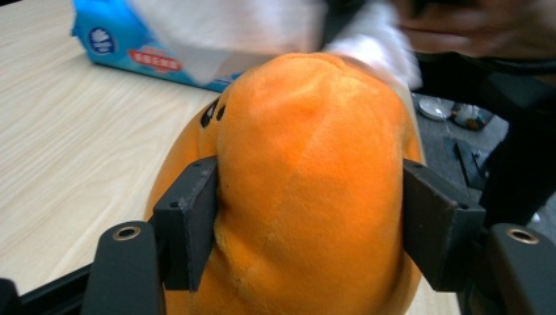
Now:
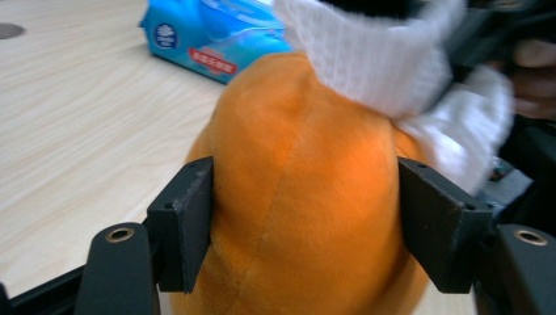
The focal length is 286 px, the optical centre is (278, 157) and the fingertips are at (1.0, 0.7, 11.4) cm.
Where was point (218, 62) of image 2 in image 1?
[162, 60]
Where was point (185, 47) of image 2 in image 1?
[125, 50]
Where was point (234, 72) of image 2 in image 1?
[181, 69]
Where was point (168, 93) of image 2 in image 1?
[115, 102]
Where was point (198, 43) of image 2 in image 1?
[137, 44]
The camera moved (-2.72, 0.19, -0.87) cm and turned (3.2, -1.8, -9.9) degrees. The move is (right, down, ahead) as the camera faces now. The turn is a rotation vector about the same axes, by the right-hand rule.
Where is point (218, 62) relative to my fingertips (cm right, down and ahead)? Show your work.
Same point in image 1: (162, 60)
Lens distortion: small
Without the rotation = (162, 60) rotated by (-3.2, 1.8, 9.9) degrees = (191, 61)
Parallax in x = 191 - 218 = -27 px
Pixels from centre = 191 - 278 = -87 px
Depth = (focal length * move right - pixels from centre * move ahead) / parallax = (286 * (-2.72) - (-87) * (-0.87)) / (-27) = (-777.92 - 75.69) / (-27) = -853.61 / (-27) = 31.6 cm
Right of the camera = (x - centre x) * depth / focal length = (218 - 278) * 31.6 / 286 = -6.6 cm
Down from the camera = (y - centre y) * depth / focal length = (62 - 157) * 31.6 / 286 = -10.5 cm
Offset = (right, down, depth) - fingertips = (-6.6, -10.5, 31.6) - (1.0, 0.7, 11.4) = (-7.6, -11.2, 20.2) cm
Would the fingertips close on that exact spot? no
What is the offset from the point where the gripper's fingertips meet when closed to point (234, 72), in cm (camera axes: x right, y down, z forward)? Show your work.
Same point in image 1: (181, 69)
Lens distortion: small
Without the rotation = (181, 69) rotated by (-3.2, 1.8, 9.9) degrees = (207, 73)
Parallax in x = 207 - 234 = -27 px
Pixels from centre = 207 - 278 = -71 px
Depth = (focal length * move right - pixels from centre * move ahead) / parallax = (286 * (-2.72) - (-71) * (-0.87)) / (-27) = (-777.92 - 61.77) / (-27) = -839.69 / (-27) = 31.1 cm
Right of the camera = (x - centre x) * depth / focal length = (234 - 278) * 31.1 / 286 = -4.8 cm
Down from the camera = (y - centre y) * depth / focal length = (72 - 157) * 31.1 / 286 = -9.2 cm
Offset = (right, down, depth) - fingertips = (-4.8, -9.2, 31.1) - (1.0, 0.7, 11.4) = (-5.8, -9.9, 19.7) cm
Would the fingertips close on that exact spot? no
